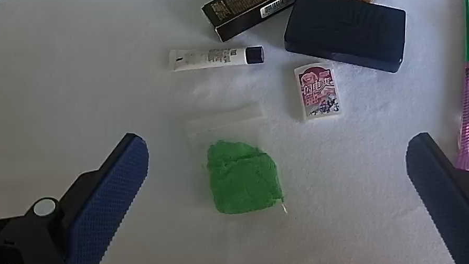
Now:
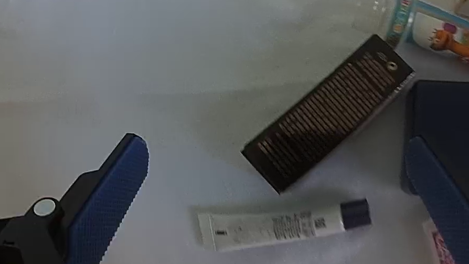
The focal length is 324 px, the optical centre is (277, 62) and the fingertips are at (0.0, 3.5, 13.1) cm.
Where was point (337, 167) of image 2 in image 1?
[251, 34]
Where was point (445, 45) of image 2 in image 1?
out of view
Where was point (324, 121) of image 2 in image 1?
out of view
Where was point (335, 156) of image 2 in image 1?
[252, 28]
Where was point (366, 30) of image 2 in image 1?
out of view
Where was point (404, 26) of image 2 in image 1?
out of view
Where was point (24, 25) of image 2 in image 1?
out of view
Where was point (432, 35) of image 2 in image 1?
out of view
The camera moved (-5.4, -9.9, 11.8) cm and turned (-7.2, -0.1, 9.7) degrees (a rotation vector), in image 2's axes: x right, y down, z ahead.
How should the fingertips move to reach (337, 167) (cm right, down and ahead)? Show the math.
In image 1: (251, 34)
Lens distortion: small
With the camera's turn undone = (251, 34) rotated by (7.2, 0.1, -9.7) degrees = (243, -3)
Shift in y = -3 − 167 = -170 px
Pixels from centre = -3 − 62 = -65 px
Depth = (focal length × move down − pixels from centre × move ahead) ÷ shift = (324 × (-9.9) − (-65) × 11.8) ÷ (-170) = (-3207.6 − (-767)) ÷ (-170) = -2440.6 ÷ (-170) = 14.4 cm
Right of the camera ≈ 2.8 cm
Down from the camera ≈ 4.9 cm
From the fingertips = (right, down, depth) − fingertips = (2.8, 4.9, 14.4) − (0.0, 3.5, 13.1) = (2.8, 1.4, 1.3) cm
If I closed now, would that point be between the fingertips? maybe
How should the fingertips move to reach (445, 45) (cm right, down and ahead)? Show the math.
In image 1: out of view, so can't triangulate
Depth ≈ 13.7 cm
Right of the camera ≈ 7.9 cm
Down from the camera ≈ -0.8 cm
From the fingertips = (right, down, depth) − fingertips = (7.9, -0.8, 13.7) − (0.0, 3.5, 13.1) = (7.9, -4.3, 0.6) cm
If I closed now, would that point be between the fingertips? no
